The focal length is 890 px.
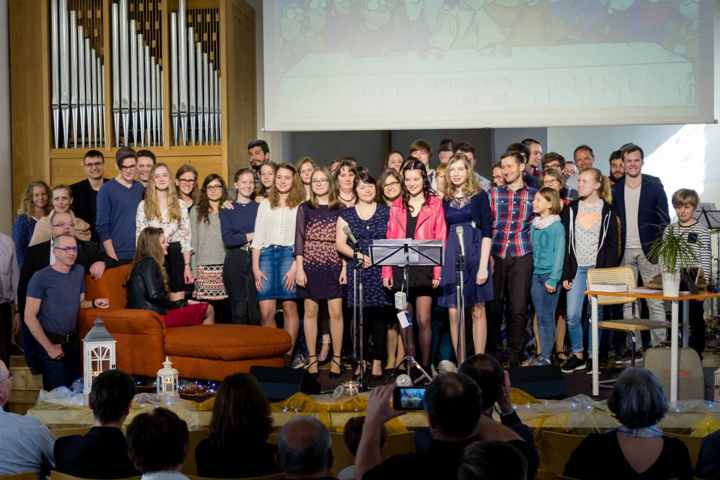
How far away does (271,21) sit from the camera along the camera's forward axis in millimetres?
8457

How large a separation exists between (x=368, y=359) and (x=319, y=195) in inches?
55.3

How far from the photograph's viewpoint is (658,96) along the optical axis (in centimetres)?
784

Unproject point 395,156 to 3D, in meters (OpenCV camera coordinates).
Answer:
(0.31, -0.72, 7.75)

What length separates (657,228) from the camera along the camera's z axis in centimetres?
689

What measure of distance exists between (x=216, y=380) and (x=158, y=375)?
2.80 feet

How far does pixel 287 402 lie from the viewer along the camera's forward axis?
4.24 metres

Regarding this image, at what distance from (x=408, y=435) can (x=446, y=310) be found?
3.11 metres

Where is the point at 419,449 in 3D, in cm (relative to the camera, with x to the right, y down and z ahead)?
(19, 68, 288)

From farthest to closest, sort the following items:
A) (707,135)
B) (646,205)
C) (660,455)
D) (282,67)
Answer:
1. (707,135)
2. (282,67)
3. (646,205)
4. (660,455)

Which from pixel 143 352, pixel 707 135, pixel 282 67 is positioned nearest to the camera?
pixel 143 352

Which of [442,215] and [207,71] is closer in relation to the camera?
[442,215]

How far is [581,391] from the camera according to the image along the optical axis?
5.84 m

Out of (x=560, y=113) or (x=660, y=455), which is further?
(x=560, y=113)

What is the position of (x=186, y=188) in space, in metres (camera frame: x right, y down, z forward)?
(-1.33, -0.40, 6.82)

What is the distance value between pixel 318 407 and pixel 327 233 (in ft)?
7.25

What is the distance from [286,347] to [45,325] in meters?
1.51

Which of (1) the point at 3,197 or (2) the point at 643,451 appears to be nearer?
(2) the point at 643,451

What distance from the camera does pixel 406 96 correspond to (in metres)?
8.18

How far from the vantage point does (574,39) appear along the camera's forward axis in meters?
7.96

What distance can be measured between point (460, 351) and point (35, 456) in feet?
10.1

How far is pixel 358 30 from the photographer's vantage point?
829cm

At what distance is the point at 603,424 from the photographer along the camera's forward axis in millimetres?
3890
